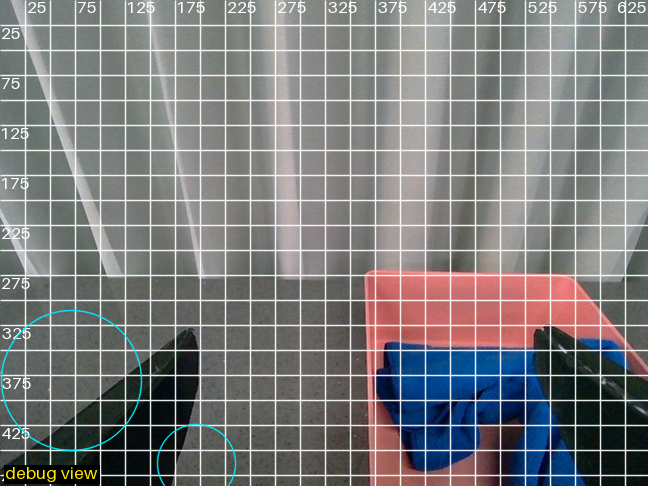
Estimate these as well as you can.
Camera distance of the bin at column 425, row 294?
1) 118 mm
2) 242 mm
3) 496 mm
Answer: 3
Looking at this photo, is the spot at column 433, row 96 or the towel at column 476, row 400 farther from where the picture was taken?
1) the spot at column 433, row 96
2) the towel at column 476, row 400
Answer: 1
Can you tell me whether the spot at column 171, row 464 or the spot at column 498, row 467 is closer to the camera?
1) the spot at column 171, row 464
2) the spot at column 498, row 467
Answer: 1
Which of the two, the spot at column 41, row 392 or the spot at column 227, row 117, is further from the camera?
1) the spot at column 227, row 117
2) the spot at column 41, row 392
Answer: 1
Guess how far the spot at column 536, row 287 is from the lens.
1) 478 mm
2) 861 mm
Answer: 1
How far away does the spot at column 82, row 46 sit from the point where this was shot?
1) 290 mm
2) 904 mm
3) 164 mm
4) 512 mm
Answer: 4
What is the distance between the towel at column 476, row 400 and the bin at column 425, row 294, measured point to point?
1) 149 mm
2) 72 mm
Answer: 1
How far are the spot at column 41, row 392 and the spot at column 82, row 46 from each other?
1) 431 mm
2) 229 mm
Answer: 1
